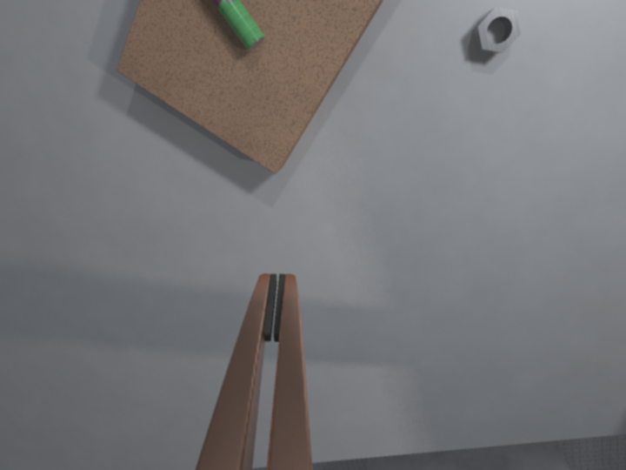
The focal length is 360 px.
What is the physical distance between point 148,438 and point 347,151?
0.582 meters

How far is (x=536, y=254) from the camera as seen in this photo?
402 mm

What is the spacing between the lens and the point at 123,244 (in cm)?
46.6

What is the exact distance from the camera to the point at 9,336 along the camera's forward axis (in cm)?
55.8

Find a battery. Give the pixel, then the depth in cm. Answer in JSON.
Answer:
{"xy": [241, 23], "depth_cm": 29.7}

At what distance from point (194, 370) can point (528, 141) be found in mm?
521

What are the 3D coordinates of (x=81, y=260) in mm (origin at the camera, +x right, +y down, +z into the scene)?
(-312, 35, 485)

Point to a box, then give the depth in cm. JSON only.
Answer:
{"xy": [238, 78], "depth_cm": 33.2}

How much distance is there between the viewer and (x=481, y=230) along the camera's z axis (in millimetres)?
399

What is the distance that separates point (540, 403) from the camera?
0.480 m

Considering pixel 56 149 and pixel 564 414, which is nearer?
pixel 56 149

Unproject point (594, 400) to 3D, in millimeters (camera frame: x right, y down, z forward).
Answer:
(365, 215, 467)

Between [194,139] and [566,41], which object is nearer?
[566,41]

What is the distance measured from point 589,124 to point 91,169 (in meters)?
0.537

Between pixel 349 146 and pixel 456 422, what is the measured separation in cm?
41.6

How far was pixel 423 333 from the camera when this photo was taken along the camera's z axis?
0.461 metres

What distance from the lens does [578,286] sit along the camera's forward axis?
16.16 inches

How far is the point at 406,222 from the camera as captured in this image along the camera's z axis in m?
0.407

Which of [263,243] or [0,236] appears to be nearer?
[263,243]
